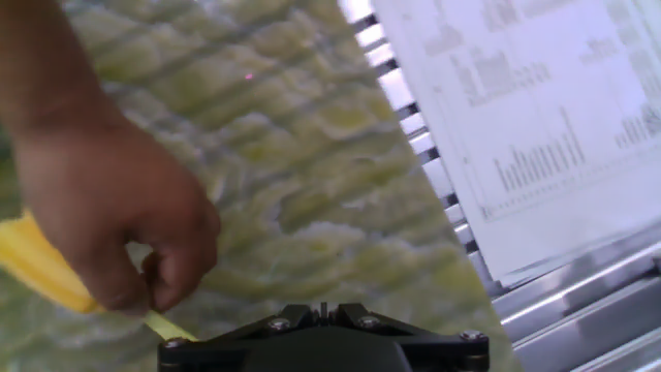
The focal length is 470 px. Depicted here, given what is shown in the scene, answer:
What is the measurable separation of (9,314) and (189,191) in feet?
0.816

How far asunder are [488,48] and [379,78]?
9.0 cm

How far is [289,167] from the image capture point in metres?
0.378

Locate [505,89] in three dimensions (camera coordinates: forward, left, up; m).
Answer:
(0.376, -0.138, 0.074)

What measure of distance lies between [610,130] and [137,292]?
361 mm

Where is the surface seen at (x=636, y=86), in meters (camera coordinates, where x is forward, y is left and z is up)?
(0.373, -0.241, 0.076)

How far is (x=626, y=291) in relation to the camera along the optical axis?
36.6 centimetres

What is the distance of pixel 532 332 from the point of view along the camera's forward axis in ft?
1.204

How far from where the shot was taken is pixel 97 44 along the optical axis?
38.5 cm

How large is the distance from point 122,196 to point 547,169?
0.309m

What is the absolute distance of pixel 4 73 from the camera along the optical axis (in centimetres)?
20.4

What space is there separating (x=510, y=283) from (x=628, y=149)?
14.1 cm

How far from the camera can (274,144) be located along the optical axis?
0.379 metres

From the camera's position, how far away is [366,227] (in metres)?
0.374

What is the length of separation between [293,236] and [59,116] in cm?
19.7

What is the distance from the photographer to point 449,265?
37.1 centimetres

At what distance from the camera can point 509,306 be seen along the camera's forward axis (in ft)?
1.209

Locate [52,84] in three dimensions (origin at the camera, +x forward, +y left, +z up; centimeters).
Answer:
(21.5, 12.9, 4.5)
